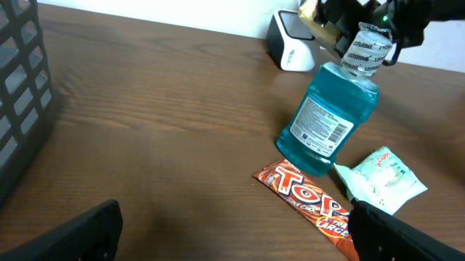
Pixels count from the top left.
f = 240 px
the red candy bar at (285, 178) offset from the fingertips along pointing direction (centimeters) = 14.9
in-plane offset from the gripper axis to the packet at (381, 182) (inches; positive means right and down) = (7.2, 4.4)
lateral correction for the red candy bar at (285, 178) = right
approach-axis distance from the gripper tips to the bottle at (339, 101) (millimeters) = 160
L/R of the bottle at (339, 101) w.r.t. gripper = right
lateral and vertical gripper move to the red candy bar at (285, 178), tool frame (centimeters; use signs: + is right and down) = (5.9, 9.7)
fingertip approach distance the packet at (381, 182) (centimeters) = 16.2
